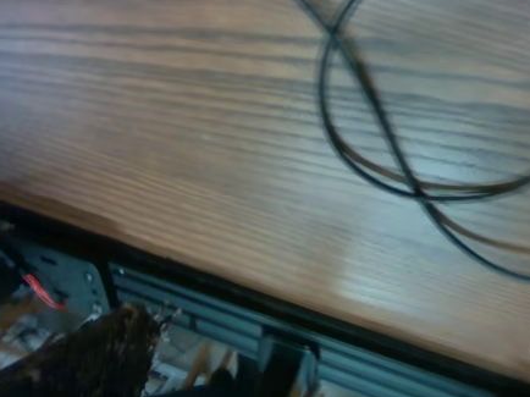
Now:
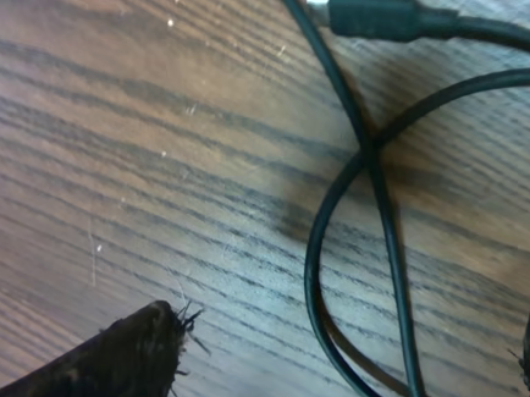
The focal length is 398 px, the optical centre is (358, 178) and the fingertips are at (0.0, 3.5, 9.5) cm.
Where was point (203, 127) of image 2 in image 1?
[234, 47]
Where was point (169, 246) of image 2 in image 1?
[242, 125]
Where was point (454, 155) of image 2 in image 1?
[388, 23]
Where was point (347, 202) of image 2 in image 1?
[331, 70]
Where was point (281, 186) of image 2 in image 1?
[291, 71]
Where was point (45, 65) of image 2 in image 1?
[134, 34]
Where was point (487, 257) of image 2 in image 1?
[429, 84]
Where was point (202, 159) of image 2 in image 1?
[240, 67]
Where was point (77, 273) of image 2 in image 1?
[199, 155]
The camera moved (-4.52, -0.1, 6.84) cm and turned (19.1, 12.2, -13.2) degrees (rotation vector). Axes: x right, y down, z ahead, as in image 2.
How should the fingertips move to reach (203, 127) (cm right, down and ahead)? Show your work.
Same point in image 1: (234, 47)
Lens distortion: small
Corrected for the turn = (234, 47) rotated by (-19.1, -12.2, 13.2) degrees = (165, 144)
Shift in x = 165 − 203 = -38 px
Pixels from centre = 165 − 358 = -193 px
Depth = (focal length × move right − pixels from centre × move ahead) ÷ shift = (398 × (-4.52) − (-193) × 6.84) ÷ (-38) = (-1798.96 − (-1320.12)) ÷ (-38) = -478.84 ÷ (-38) = 12.6 cm
Right of the camera = (x − centre x) × depth ÷ focal length = (203 − 358) × 12.6 ÷ 398 = -4.9 cm
Down from the camera = (y − centre y) × depth ÷ focal length = (127 − 178) × 12.6 ÷ 398 = -1.6 cm
Offset = (right, down, depth) − fingertips = (-4.9, -1.6, 12.6) − (0.0, 3.5, 9.5) = (-4.9, -5.1, 3.1) cm
Between the fingers? no
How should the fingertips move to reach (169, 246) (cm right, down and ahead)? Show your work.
Same point in image 1: (242, 125)
Lens distortion: small
Corrected for the turn = (242, 125) rotated by (-19.1, -12.2, 13.2) degrees = (144, 221)
Shift in x = 144 − 169 = -25 px
Pixels from centre = 144 − 358 = -214 px
Depth = (focal length × move right − pixels from centre × move ahead) ÷ shift = (398 × (-4.52) − (-214) × 6.84) ÷ (-25) = (-1798.96 − (-1463.76)) ÷ (-25) = -335.2 ÷ (-25) = 13.4 cm
Right of the camera = (x − centre x) × depth ÷ focal length = (169 − 358) × 13.4 ÷ 398 = -6.4 cm
Down from the camera = (y − centre y) × depth ÷ focal length = (246 − 178) × 13.4 ÷ 398 = 2.3 cm
Offset = (right, down, depth) − fingertips = (-6.4, 2.3, 13.4) − (0.0, 3.5, 9.5) = (-6.4, -1.2, 3.9) cm
Between the fingers? no
